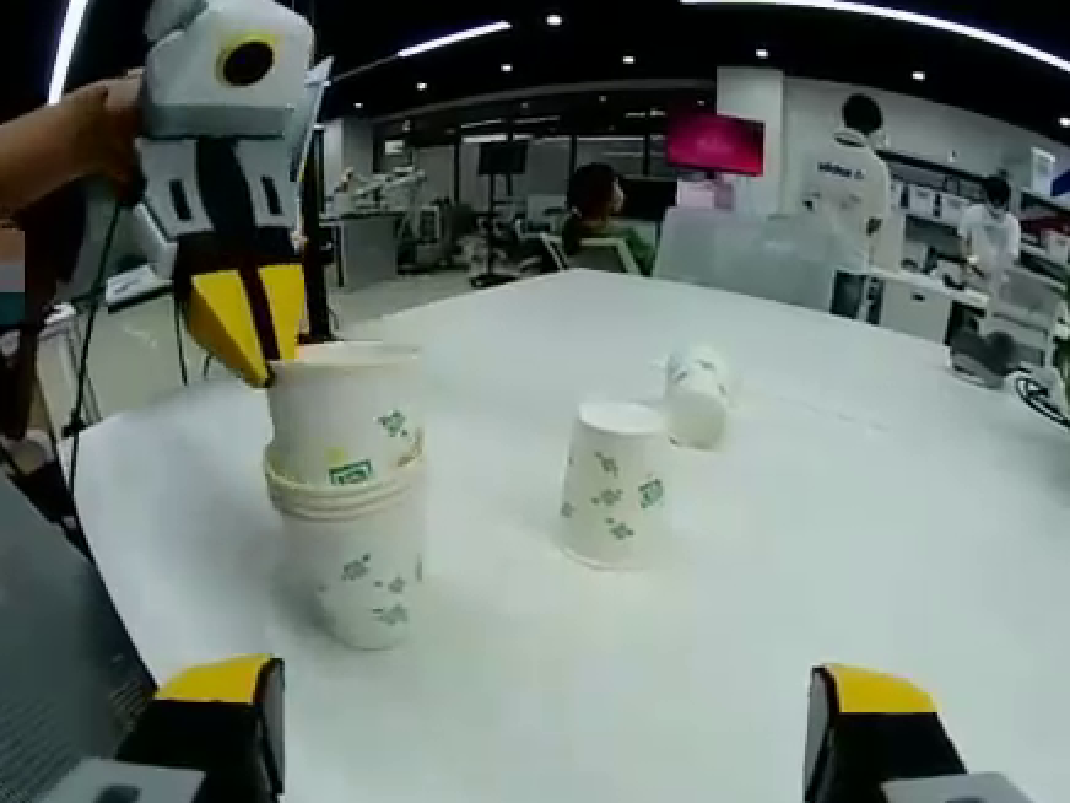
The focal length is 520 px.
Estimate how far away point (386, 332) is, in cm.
73.4
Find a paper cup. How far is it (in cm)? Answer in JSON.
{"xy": [614, 489], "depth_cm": 27.3}
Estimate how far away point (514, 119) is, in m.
5.19
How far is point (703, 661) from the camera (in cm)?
22.4
